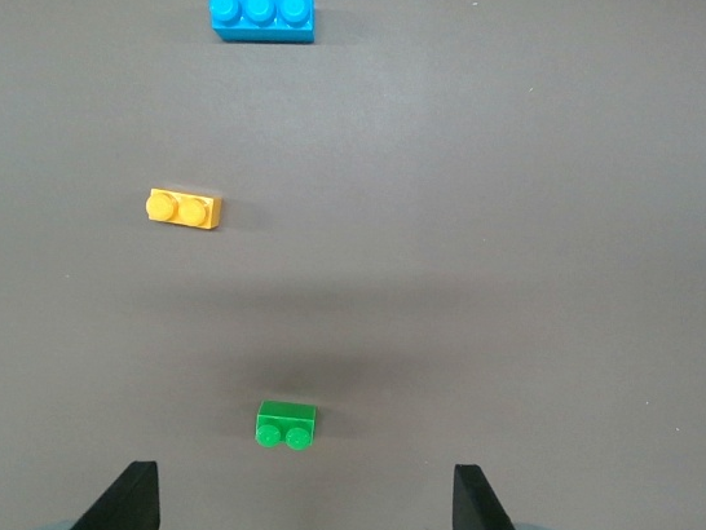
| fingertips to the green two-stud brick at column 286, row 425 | 402 mm |
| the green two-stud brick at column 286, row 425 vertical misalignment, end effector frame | down: 126 mm |
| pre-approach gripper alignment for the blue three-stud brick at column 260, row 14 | left: 63 mm, up: 283 mm |
